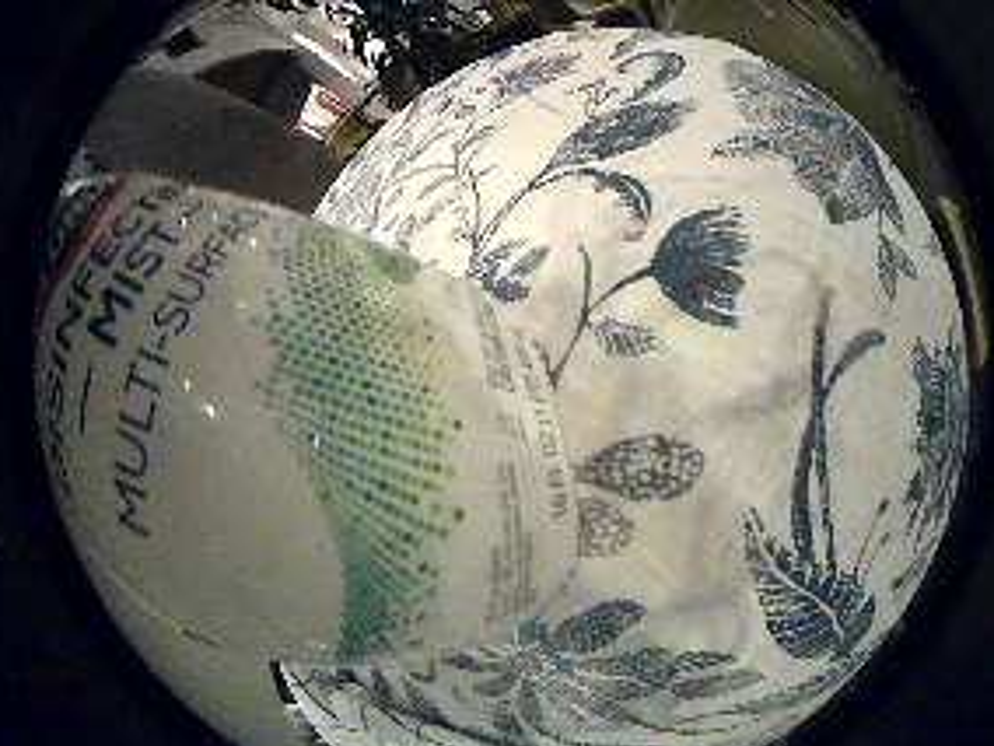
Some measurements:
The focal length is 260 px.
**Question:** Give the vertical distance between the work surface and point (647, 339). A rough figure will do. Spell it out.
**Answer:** Zero inches.

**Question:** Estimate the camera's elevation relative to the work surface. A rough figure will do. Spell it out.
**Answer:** Three inches.

